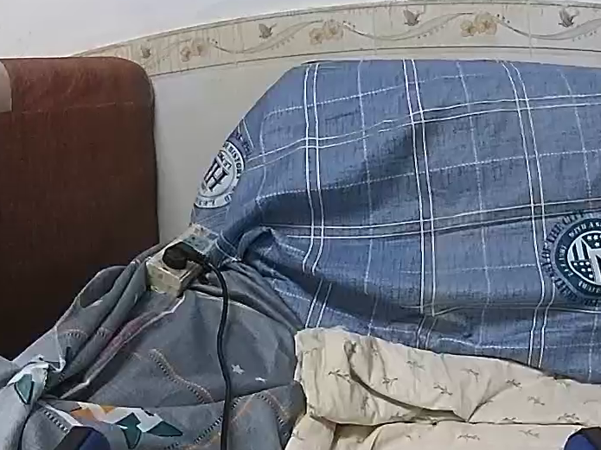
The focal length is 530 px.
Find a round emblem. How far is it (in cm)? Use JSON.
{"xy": [222, 178], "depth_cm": 87.9}
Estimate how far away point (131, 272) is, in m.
0.671
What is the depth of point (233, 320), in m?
0.699
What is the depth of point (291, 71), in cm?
84.5
